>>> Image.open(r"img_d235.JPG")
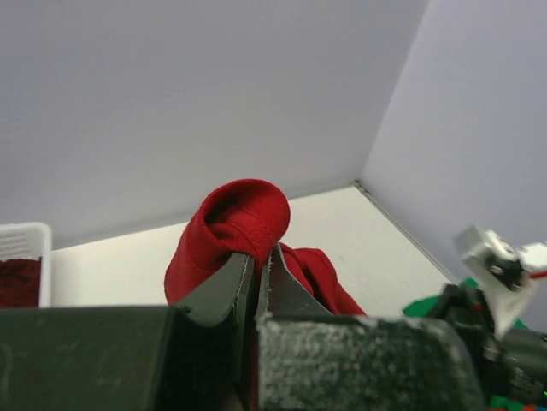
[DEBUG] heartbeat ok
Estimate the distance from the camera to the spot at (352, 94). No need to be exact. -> 90 centimeters
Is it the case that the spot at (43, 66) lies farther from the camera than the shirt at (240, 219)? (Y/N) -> Y
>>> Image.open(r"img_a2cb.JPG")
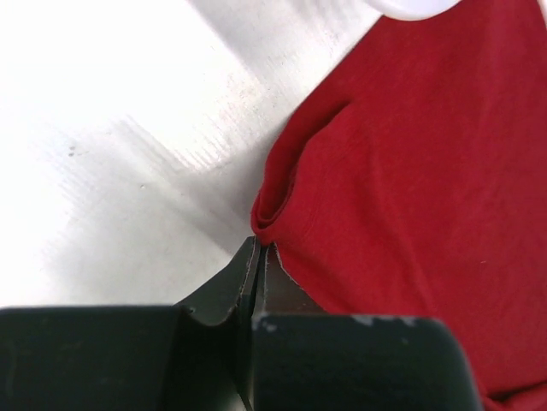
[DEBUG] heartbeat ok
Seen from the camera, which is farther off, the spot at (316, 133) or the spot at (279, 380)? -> the spot at (316, 133)
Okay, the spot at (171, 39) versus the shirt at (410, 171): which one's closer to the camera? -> the spot at (171, 39)
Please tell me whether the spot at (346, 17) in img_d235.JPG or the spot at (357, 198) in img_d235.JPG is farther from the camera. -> the spot at (357, 198) in img_d235.JPG
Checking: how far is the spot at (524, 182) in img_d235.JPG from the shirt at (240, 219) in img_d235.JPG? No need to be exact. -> 83 centimeters
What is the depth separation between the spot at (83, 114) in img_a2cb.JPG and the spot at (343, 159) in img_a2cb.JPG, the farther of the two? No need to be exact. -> 6 centimeters
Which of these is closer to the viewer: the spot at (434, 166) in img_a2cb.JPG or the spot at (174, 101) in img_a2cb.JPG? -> the spot at (174, 101) in img_a2cb.JPG
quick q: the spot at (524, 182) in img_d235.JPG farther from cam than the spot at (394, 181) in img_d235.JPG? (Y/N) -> N
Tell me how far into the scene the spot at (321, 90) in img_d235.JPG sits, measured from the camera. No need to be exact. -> 84 centimeters
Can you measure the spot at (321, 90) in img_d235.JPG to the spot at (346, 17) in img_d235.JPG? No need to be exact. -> 17 centimeters
